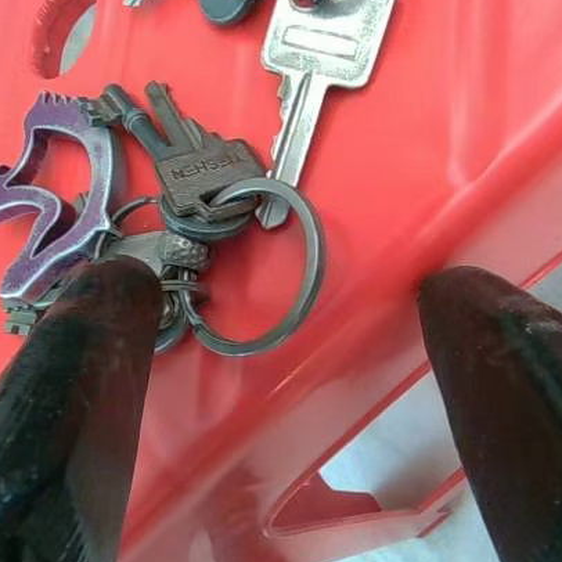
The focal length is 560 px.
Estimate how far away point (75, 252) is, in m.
0.127
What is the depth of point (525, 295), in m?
0.080
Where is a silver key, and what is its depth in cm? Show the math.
Pixel: (321, 46)
Opposite edges: (261, 57), (358, 87)
Size in the image = √((358 − 261)² + (87 − 57)²) = 102 px
True size ≈ 2.1 cm
Distance from the camera = focal length × true size / size in the image = 560 × 2.1 / 102 = 11.5 cm
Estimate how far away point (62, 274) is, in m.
0.131
